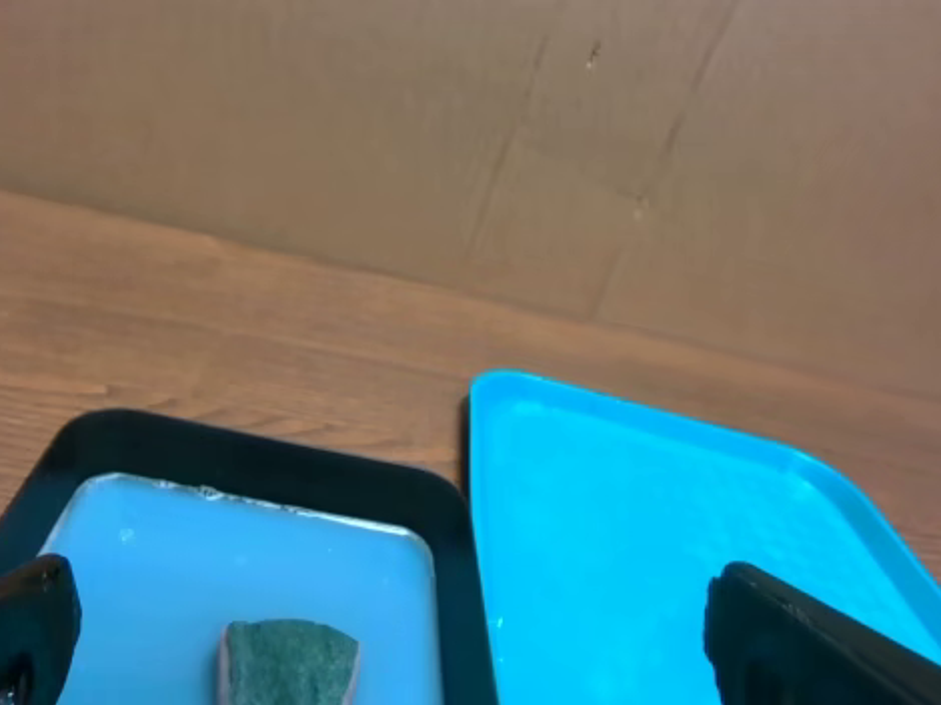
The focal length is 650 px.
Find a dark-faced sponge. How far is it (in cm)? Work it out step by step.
Pixel: (287, 659)
Endpoints: (219, 670), (357, 670)
Size in pixels = 357 - 219 = 138 px
Real size: about 4.9 cm
Depth = focal length * real size / size in pixels = 650 * 4.9 / 138 = 23.1 cm
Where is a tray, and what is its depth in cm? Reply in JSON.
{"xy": [629, 497], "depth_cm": 41.6}
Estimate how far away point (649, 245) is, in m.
0.631
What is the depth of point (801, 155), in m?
0.594
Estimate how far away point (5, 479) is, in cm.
30.0
